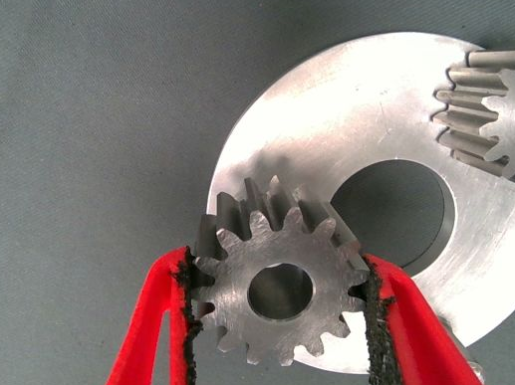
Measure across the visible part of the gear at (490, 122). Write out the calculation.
True size ≈ 3.8 cm
Endpoints: (490, 51), (490, 172)
Size in the image = 172 - 51 = 121 px
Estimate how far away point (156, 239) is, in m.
0.148
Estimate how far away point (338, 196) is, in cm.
14.5
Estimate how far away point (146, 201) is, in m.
0.144
